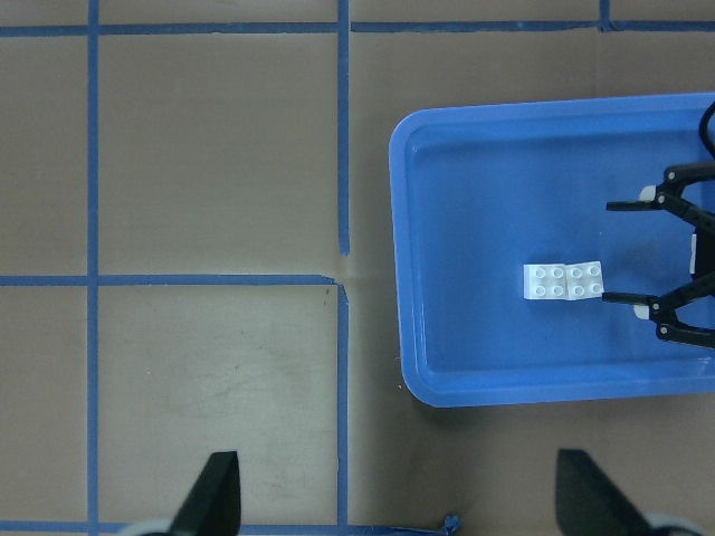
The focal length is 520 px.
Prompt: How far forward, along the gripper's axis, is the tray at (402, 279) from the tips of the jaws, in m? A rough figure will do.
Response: 0.30

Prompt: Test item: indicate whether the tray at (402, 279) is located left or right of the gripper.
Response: right

